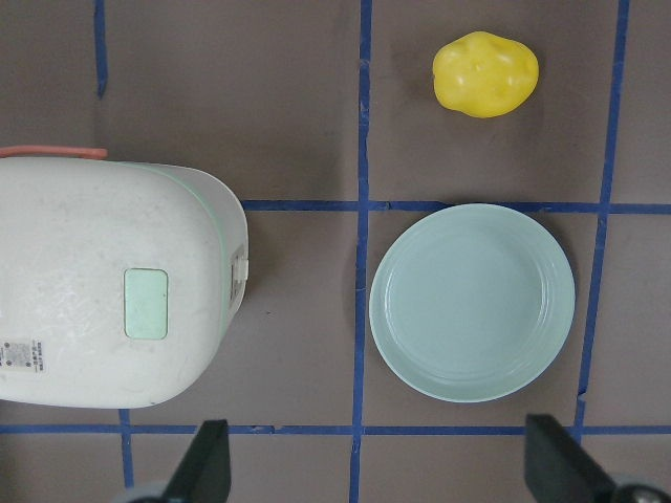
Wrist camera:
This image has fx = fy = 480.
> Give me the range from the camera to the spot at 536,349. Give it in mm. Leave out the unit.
491
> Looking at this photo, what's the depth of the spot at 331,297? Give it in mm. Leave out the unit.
491
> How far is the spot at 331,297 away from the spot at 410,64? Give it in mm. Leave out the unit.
236
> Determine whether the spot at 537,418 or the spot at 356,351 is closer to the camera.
spot at 537,418
